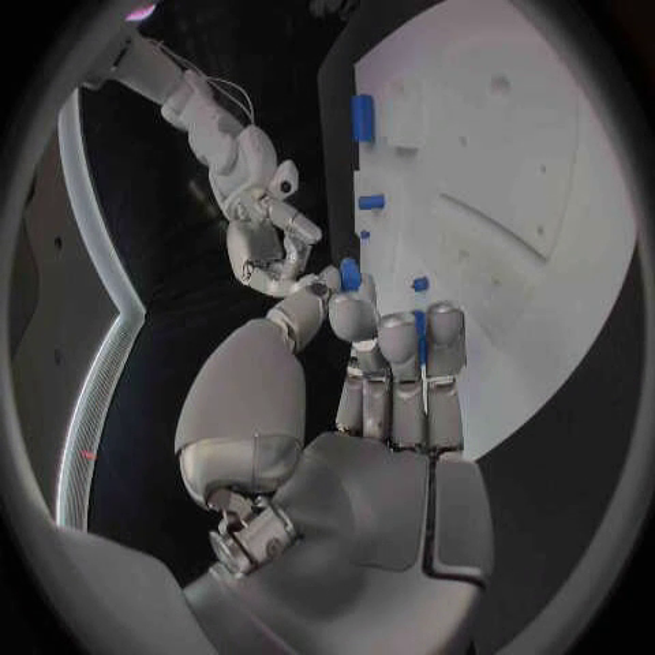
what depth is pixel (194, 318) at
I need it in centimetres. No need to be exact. Maybe 107 centimetres.
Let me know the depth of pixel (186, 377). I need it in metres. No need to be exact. About 0.78 metres.
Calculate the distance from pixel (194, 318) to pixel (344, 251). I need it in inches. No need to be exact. My estimate is 44 inches.
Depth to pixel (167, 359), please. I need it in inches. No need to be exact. Close to 34 inches.
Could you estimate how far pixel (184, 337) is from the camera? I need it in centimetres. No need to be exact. Estimated at 97 centimetres.
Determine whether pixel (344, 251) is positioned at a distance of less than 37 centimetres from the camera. No
